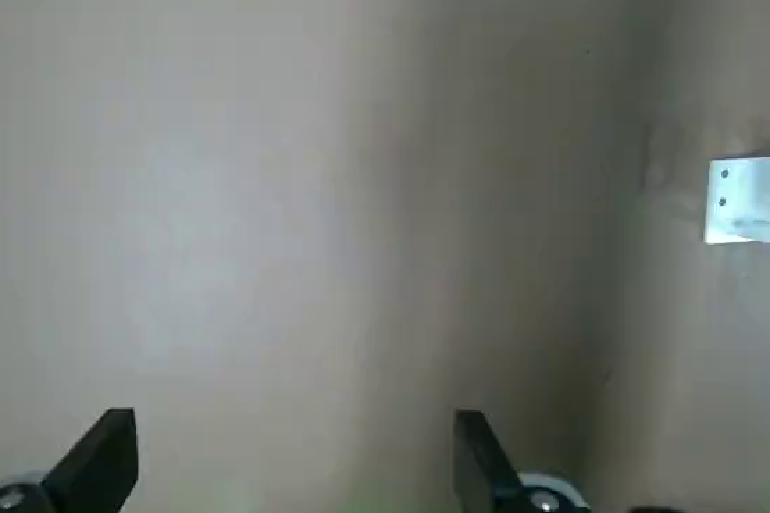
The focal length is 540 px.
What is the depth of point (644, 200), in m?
0.63
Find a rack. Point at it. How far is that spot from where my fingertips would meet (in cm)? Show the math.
Where the fingertips would meet: at (299, 417), depth: about 15.6 cm
Rack: at (740, 198), depth: about 63.0 cm
Ahead = object depth - fingertip depth = 63.0 - 15.6 = 47.4 cm
Right of the fingertips: about 49.4 cm
Down from the fingertips: about -10.3 cm
Total distance = sqrt(ahead^2 + right^2 + down^2) = sqrt(47.4^2 + 49.4^2 + (-10.3)^2) = 69.2 cm
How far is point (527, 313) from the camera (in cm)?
65.3
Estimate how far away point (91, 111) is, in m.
0.58
